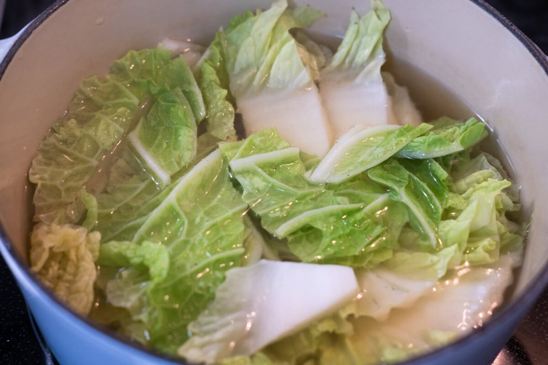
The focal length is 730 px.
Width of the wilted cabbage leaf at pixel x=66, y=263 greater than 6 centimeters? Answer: No.
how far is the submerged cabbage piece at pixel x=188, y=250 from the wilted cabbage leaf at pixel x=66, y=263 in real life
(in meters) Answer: That's roughly 0.054 meters.
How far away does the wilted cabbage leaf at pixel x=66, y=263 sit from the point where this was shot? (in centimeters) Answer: 31.8 centimeters or so.
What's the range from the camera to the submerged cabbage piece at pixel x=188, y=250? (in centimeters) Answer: Roughly 33.4 centimeters from the viewpoint.
